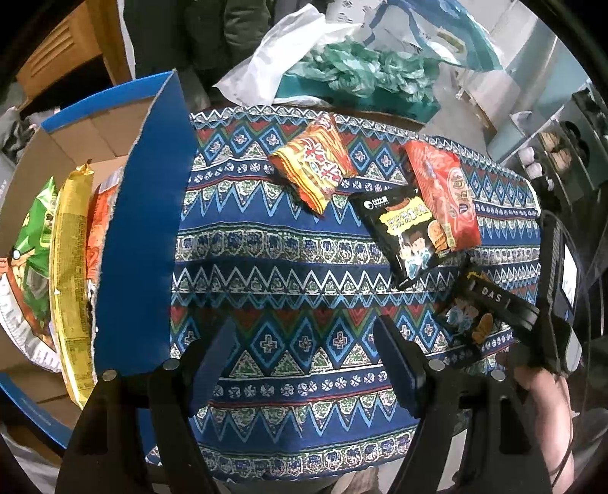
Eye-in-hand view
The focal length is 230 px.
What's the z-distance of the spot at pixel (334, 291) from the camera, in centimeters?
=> 21.4
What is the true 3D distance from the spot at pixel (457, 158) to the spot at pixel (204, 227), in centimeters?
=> 31.6
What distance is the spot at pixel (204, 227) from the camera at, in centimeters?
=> 20.3
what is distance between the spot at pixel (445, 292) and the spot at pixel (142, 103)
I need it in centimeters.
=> 39.0
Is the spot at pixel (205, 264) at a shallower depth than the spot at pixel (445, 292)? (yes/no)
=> yes
